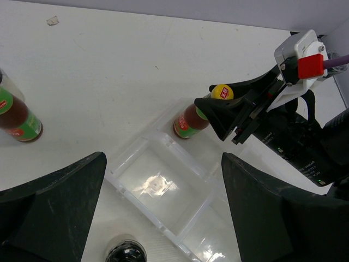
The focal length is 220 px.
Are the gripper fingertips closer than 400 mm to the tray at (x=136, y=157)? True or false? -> True
